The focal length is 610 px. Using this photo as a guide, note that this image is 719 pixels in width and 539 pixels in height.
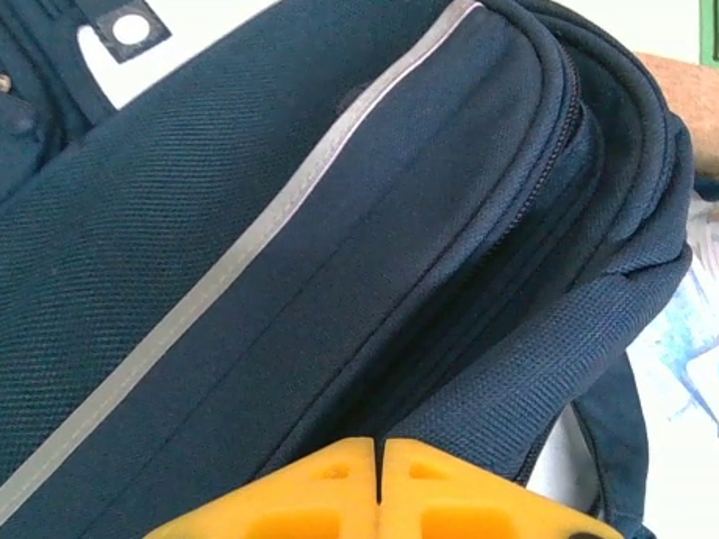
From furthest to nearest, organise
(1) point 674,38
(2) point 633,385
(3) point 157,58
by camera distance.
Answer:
(1) point 674,38 → (2) point 633,385 → (3) point 157,58

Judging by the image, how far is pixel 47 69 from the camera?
0.246m

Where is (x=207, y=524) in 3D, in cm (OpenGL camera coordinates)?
(-1.7, -2.8, -6.9)

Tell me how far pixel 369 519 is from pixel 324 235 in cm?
7.9

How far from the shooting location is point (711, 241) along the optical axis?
32.6 cm

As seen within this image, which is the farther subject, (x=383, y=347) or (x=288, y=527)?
(x=383, y=347)

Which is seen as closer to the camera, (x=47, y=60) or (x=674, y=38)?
(x=47, y=60)

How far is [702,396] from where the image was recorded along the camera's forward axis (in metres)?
0.299

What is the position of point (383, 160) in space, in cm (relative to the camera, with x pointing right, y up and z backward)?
(0.6, 2.6, -14.5)

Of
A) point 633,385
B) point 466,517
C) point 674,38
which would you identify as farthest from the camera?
point 674,38

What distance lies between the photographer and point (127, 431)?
127 mm

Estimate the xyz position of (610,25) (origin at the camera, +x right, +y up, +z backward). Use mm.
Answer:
(156, 151, -369)

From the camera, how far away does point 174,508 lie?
120 millimetres

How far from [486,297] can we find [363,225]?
0.032 m

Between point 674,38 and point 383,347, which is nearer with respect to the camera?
point 383,347

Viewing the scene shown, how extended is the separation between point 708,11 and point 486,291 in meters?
0.350

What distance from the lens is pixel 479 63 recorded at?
0.516ft

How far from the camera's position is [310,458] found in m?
0.084

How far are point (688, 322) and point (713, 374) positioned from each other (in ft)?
0.090

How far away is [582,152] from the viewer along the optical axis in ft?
0.478

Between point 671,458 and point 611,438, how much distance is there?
5.3cm

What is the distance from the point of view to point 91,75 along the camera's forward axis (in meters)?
0.239
